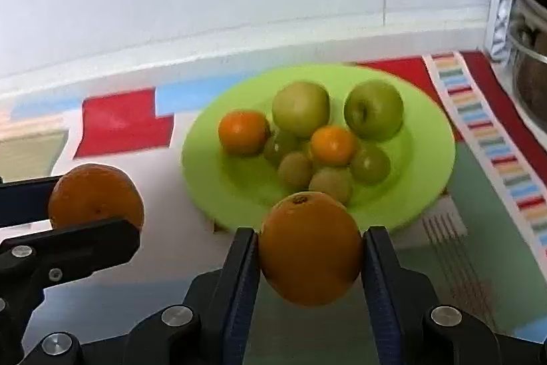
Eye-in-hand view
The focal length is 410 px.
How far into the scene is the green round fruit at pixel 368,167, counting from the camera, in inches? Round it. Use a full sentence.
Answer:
The range from the camera to the green round fruit at pixel 368,167 is 12 inches.
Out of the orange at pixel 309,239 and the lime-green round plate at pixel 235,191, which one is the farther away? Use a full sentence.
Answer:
Between the orange at pixel 309,239 and the lime-green round plate at pixel 235,191, the more distant from the lens is the lime-green round plate.
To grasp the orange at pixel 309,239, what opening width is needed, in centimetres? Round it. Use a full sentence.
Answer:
To fit around the orange at pixel 309,239, the fingers should spread 3 centimetres.
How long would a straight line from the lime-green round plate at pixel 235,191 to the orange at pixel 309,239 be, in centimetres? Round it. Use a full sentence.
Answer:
Measured in 3D, the distance from the lime-green round plate at pixel 235,191 to the orange at pixel 309,239 is 20 centimetres.
